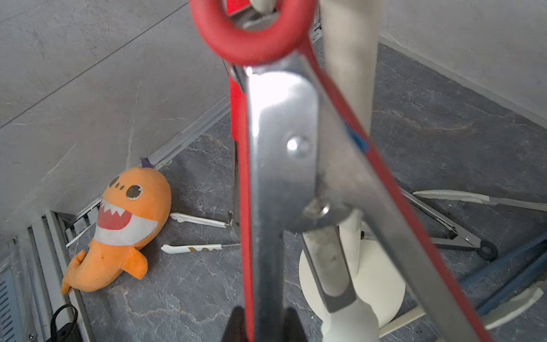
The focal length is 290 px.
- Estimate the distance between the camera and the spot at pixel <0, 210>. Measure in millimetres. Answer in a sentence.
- The spot at pixel <0, 210> lies at roughly 501 millimeters from the camera.
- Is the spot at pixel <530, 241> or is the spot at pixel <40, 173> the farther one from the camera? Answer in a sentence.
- Depth comparison of the spot at pixel <530, 241> and the spot at pixel <40, 173>: the farther is the spot at pixel <40, 173>.
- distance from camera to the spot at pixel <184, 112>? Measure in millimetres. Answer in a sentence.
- The estimated depth of the spot at pixel <184, 112> from the camera is 621 millimeters.
